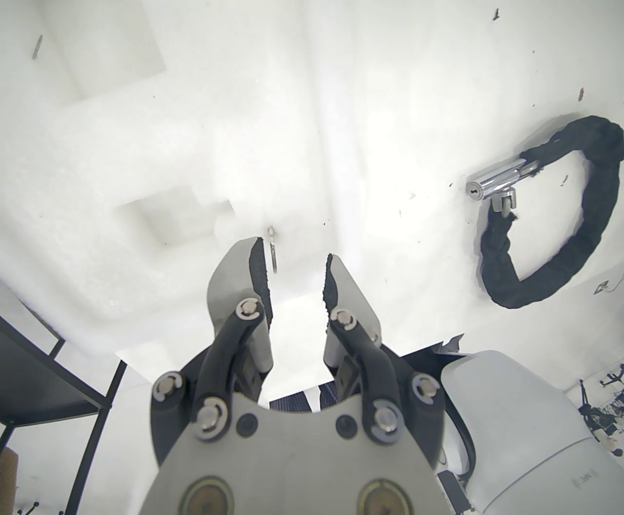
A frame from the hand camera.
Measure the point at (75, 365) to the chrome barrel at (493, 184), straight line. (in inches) 61.6
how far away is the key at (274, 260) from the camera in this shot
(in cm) 15.1
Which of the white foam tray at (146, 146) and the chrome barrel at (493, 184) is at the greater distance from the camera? chrome barrel
